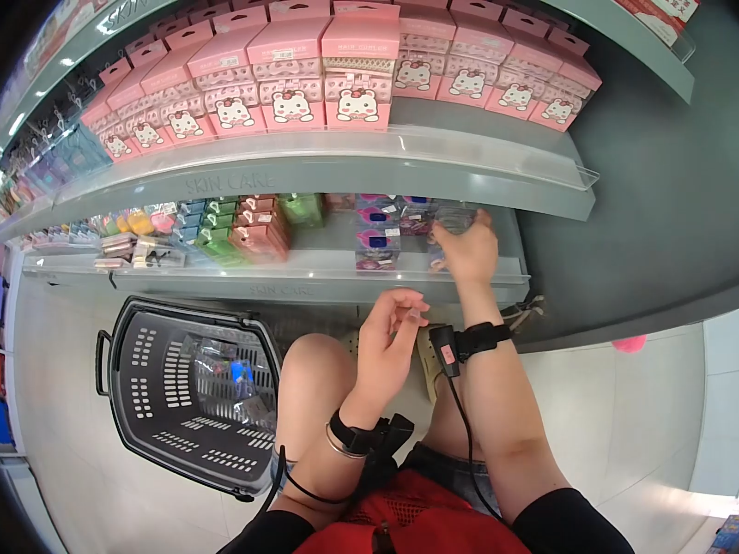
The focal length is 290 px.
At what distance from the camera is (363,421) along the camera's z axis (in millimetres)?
295

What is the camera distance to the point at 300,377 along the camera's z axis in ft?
1.170

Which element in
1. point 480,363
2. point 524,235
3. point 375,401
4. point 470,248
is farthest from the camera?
point 524,235

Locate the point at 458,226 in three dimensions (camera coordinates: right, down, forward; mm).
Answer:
(151, -87, 465)

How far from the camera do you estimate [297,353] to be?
0.378m

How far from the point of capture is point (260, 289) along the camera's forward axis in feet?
1.725

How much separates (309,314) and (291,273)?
37.4 cm

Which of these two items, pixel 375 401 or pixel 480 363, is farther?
pixel 480 363

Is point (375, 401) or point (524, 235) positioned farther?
point (524, 235)

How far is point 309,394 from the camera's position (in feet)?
1.139

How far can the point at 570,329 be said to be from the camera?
48.0 cm

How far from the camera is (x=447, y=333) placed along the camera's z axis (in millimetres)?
364

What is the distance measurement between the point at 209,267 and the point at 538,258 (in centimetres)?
71.2

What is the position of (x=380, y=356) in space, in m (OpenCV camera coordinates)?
(0.011, 0.084, 0.293)

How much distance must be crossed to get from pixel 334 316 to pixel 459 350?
0.558 meters

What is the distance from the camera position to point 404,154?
0.309m

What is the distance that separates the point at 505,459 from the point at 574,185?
14.68 inches

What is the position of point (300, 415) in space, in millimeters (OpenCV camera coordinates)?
(-98, 187, 348)

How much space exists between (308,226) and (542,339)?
583 mm

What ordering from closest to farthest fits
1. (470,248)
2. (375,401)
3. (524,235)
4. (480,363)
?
(375,401) < (480,363) < (470,248) < (524,235)

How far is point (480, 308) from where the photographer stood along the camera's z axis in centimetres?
34.4

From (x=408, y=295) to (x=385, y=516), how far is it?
0.291m
